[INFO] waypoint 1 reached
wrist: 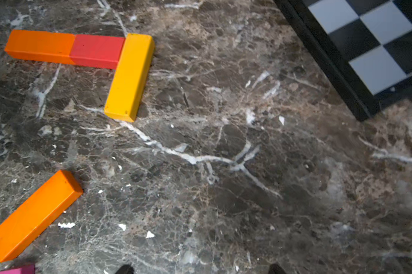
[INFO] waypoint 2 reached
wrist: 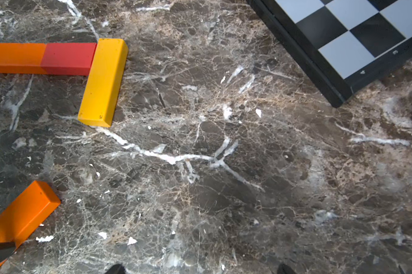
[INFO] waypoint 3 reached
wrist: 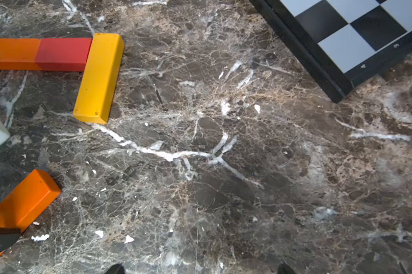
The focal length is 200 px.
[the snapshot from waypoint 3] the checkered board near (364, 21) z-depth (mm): 172
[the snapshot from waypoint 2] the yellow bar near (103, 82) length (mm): 93
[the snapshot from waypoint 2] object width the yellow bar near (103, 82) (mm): 33
